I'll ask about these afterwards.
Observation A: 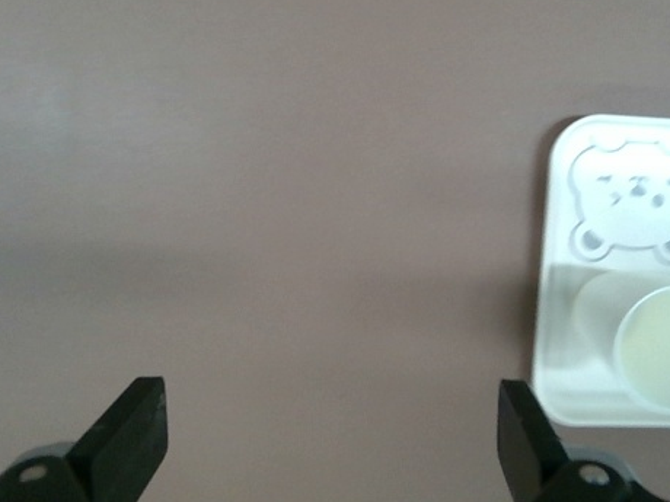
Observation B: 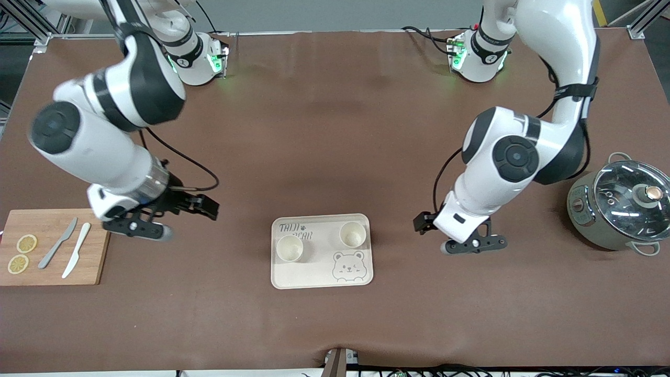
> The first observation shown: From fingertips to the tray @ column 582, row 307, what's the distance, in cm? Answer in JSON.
{"value_cm": 27.3}
